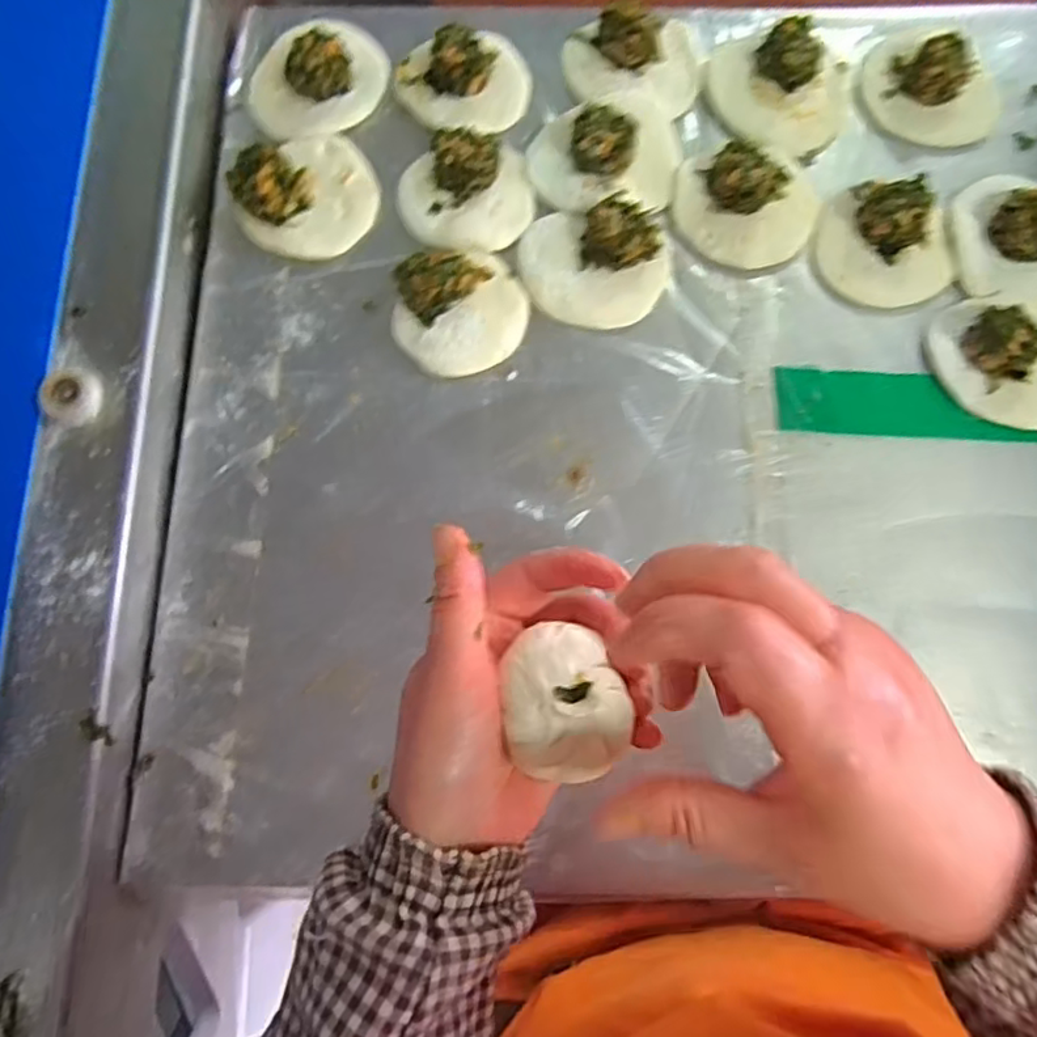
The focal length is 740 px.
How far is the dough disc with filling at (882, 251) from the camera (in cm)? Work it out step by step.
Edges: (811, 253), (951, 254)
True size ≈ 9.1 cm
Size in pixels = √((951 - 811)² + (254 - 253)²) = 140 px
Depth = focal length · true size / size in pixels = 740 · 9.1 / 140 = 48.1 cm
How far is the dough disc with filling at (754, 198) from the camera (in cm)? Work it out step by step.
Edges: (670, 205), (819, 205)
True size ≈ 9.8 cm
Size in pixels = 819 - 670 = 149 px
Depth = focal length · true size / size in pixels = 740 · 9.8 / 149 = 48.7 cm
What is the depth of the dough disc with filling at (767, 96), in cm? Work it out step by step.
Edges: (800, 14), (800, 161)
True size ≈ 10.1 cm
Size in pixels = 161 - 14 = 147 px
Depth = focal length · true size / size in pixels = 740 · 10.1 / 147 = 50.8 cm
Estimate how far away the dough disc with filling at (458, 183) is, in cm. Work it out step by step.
Edges: (396, 194), (534, 195)
True size ≈ 9.1 cm
Size in pixels = √((534 - 396)² + (195 - 194)²) = 138 px
Depth = focal length · true size / size in pixels = 740 · 9.1 / 138 = 48.8 cm
